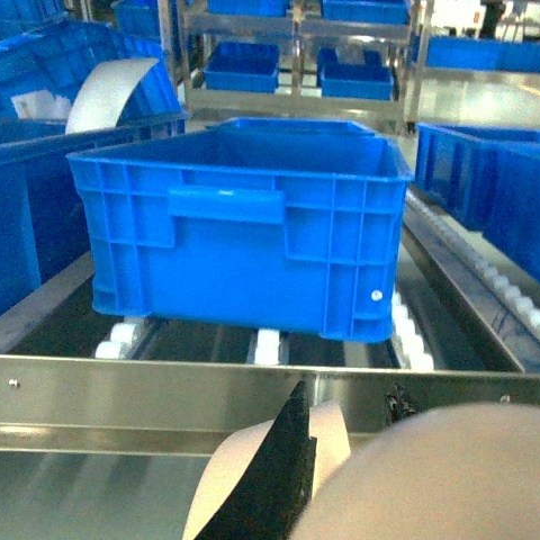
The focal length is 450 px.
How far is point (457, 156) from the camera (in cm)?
91.5
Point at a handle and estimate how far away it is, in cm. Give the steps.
Position in the image: (191, 201)
Opposite edges: (168, 200), (283, 208)
Apparent size = √((283 − 168)² + (208 − 200)²) = 115 px
True size ≈ 10.3 cm
Distance from the camera = focal length × true size ÷ apparent size = 450 × 10.3 ÷ 115 = 40.3 cm
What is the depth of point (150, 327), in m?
0.481
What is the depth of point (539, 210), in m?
0.640
